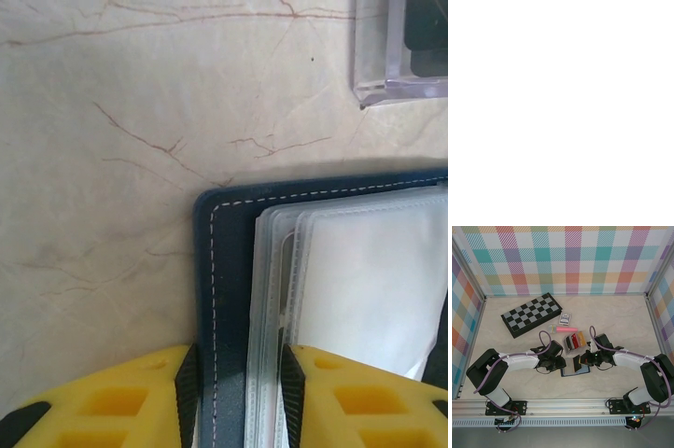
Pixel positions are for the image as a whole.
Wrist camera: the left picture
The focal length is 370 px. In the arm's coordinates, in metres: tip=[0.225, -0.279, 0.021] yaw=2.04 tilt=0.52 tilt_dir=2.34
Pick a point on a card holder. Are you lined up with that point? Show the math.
Card holder: pixel (225, 281)
Spot straight below the gripper: (240, 363)
Offset right in the picture ≈ -0.003 m
Offset up in the picture ≈ 0.024 m
Picture right, in the arm's axes = (cos(yaw), sin(yaw)) = (cos(2.04), sin(2.04)) = (-0.452, 0.892)
Picture up, in the arm's axes = (-sin(yaw), cos(yaw)) = (-0.892, -0.452)
Move = offset right × picture right + offset up × picture up = -0.003 × (-0.452, 0.892) + 0.024 × (-0.892, -0.452) = (-0.020, -0.014) m
Goal = tip + move = (0.225, -0.279) + (-0.020, -0.014) = (0.205, -0.293) m
Length of the move = √((-0.020)² + (-0.014)²) = 0.024 m
Lined up (within 0.02 m)? 0.024 ≥ 0.02, so no
